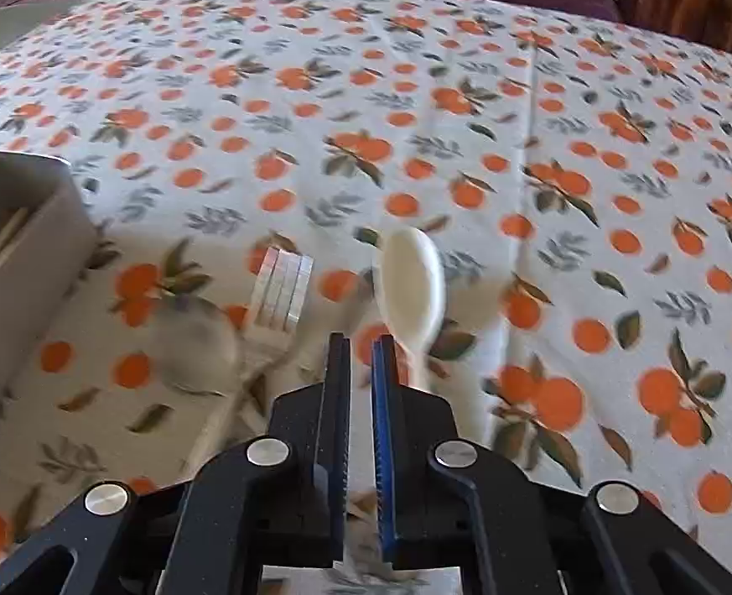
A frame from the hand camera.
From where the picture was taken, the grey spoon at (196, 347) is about 9.5 inches away.
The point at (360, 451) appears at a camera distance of 8.4 inches.
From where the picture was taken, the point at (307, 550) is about 2.9 inches away.
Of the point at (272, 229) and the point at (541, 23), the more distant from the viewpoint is the point at (541, 23).
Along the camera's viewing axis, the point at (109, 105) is 15.9 inches out.
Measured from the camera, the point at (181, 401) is 8.9 inches away.
